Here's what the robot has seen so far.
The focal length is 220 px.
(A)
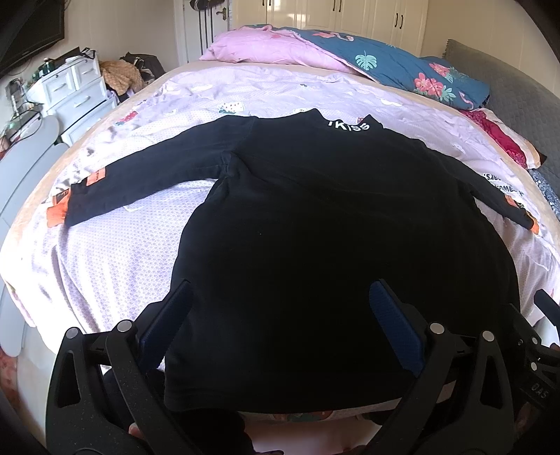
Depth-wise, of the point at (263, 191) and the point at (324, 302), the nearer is the point at (324, 302).
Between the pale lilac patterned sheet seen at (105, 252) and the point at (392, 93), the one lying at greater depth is the point at (392, 93).
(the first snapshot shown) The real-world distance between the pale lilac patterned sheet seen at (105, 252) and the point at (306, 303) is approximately 0.220 meters.
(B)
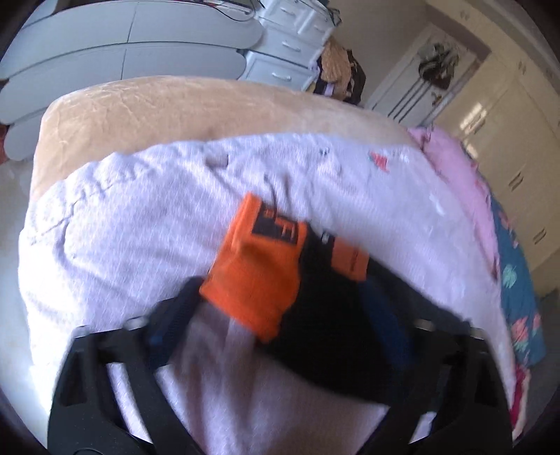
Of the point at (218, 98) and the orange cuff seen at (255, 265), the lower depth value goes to the orange cuff seen at (255, 265).
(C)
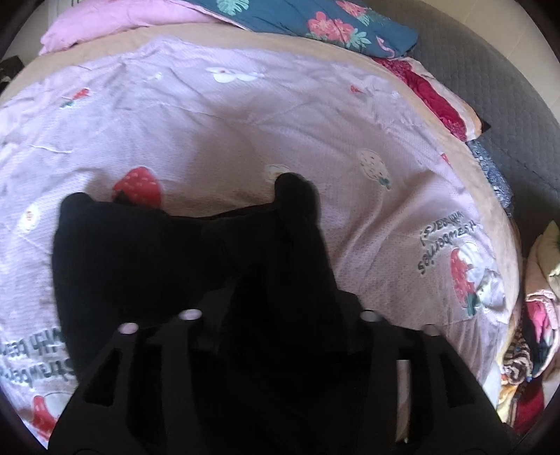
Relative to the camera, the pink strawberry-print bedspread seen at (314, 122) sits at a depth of 0.278 meters.
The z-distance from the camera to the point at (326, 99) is 0.314 meters.
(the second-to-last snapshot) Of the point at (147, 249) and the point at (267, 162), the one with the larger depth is the point at (267, 162).
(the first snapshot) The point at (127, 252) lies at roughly 0.186 meters from the camera.
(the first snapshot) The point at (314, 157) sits 0.297 meters from the camera.
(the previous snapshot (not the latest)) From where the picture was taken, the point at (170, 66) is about 0.627 meters away.
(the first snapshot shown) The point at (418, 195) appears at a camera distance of 0.256 meters.
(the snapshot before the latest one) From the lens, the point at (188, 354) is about 0.093 meters away.
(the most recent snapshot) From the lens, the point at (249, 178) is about 0.214 meters away.
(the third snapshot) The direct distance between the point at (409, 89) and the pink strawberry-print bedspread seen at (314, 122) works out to 0.779 meters.
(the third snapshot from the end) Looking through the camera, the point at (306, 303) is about 0.163 meters away.
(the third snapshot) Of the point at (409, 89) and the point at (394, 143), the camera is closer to the point at (394, 143).
